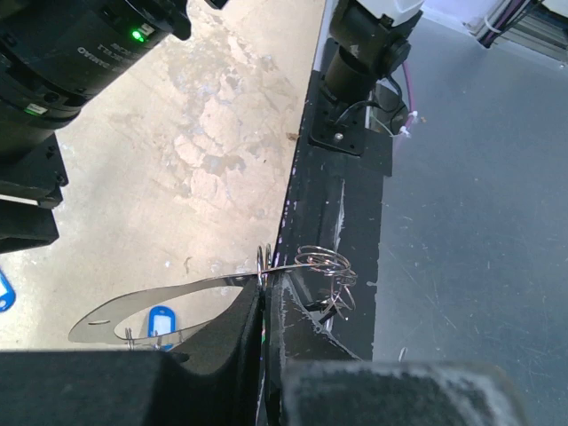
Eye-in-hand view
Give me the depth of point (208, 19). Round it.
0.52 metres
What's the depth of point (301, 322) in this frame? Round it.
0.09 metres
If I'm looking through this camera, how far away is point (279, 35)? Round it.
0.55 metres
